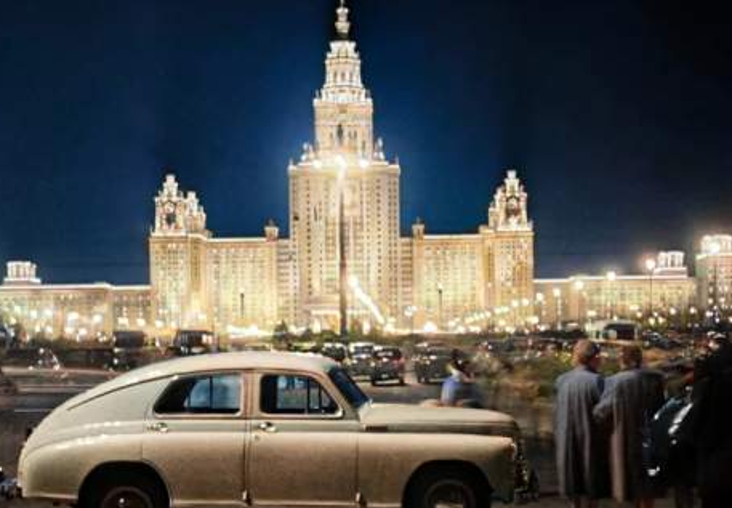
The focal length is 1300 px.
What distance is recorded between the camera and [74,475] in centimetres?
1145

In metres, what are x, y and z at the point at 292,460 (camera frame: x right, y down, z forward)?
(-0.64, 1.80, 11.36)

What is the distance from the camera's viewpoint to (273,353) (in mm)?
11891

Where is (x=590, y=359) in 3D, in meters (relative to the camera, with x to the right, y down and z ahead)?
(2.03, 0.96, 11.83)

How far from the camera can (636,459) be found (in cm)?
1149

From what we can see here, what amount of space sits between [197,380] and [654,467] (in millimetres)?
4820

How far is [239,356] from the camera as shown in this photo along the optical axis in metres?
11.8

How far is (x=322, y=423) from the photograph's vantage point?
11466 mm

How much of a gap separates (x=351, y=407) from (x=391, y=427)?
0.39 m

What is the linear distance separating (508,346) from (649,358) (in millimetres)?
18241

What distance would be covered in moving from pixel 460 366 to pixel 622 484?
3.02 metres

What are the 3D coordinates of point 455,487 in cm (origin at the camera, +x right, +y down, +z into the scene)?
(79, 205, 1146)

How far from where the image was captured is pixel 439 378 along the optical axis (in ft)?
133

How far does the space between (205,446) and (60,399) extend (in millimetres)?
20672

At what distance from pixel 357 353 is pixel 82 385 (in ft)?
57.4

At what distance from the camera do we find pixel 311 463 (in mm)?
11355

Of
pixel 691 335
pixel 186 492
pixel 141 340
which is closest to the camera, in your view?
pixel 186 492

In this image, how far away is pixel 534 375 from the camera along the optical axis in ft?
117

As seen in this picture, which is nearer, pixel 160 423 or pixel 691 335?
pixel 160 423

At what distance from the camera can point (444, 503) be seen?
11453mm

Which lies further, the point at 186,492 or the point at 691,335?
the point at 691,335

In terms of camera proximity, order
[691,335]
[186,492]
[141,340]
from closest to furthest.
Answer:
[186,492]
[691,335]
[141,340]

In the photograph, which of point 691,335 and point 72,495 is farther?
point 691,335
